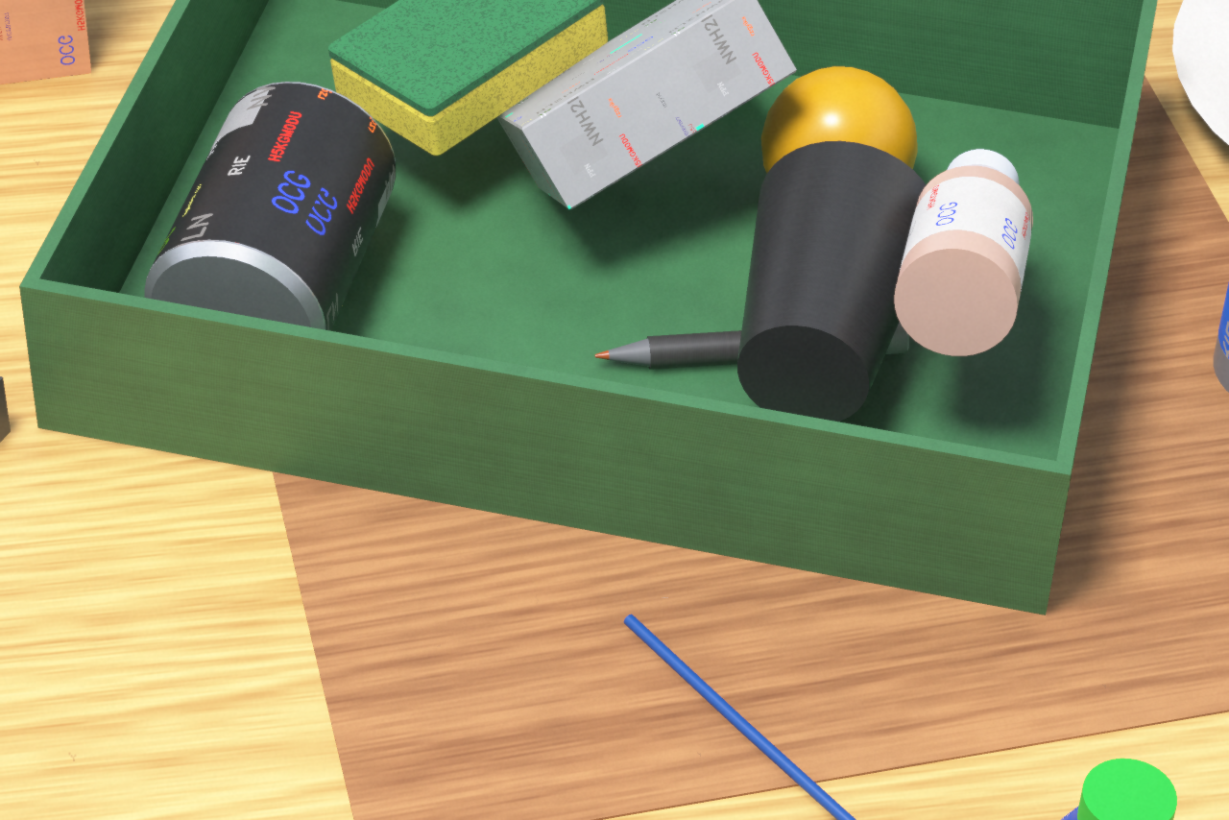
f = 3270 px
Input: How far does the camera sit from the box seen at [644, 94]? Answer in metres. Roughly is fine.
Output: 1.3 m.
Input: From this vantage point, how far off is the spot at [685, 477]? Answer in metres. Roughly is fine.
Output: 1.2 m.
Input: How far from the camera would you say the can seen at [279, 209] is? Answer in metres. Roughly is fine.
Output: 1.3 m.
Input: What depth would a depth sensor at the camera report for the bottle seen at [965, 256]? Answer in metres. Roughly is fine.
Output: 1.2 m.
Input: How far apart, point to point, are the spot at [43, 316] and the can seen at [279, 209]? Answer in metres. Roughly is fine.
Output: 0.1 m.
